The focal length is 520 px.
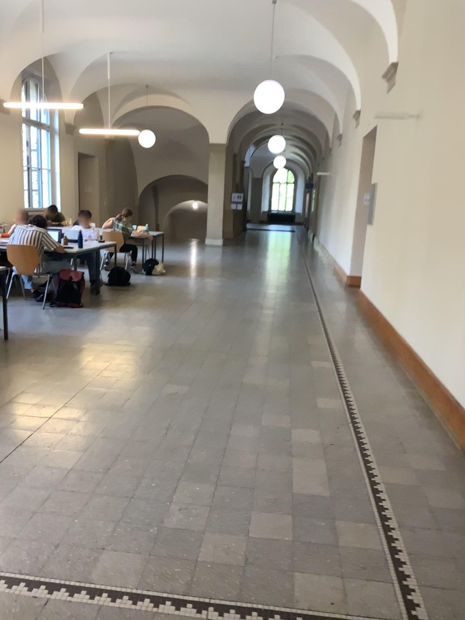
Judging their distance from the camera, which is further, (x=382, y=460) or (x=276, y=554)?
(x=382, y=460)

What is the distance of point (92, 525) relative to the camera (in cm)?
234

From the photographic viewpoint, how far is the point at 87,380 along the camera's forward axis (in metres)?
4.13

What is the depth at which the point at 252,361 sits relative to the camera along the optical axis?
188 inches

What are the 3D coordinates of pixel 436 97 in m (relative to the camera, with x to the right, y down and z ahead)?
(1.72, -1.74, 4.35)

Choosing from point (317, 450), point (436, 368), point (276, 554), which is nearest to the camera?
point (276, 554)

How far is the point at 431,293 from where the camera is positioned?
439 cm

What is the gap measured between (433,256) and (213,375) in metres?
2.13

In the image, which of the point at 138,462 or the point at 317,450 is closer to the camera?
the point at 138,462

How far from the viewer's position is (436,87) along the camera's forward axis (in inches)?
171

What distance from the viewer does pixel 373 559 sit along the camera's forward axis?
2.21 m

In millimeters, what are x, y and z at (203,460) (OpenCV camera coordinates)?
(-163, 909, 2992)

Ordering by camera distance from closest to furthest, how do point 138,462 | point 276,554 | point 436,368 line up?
point 276,554
point 138,462
point 436,368

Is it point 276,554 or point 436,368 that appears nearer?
point 276,554

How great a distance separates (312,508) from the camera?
8.42ft

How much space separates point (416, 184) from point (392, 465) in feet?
9.13

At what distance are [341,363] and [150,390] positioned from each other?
1.87m

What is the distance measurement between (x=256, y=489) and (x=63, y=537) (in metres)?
0.99

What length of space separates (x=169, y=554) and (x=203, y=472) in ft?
2.31

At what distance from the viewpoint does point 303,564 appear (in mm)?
2146

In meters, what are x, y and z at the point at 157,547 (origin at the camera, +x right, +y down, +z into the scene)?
(-0.32, 1.05, 2.22)

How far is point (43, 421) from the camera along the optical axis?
3375 millimetres

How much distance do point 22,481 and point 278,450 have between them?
1458 mm
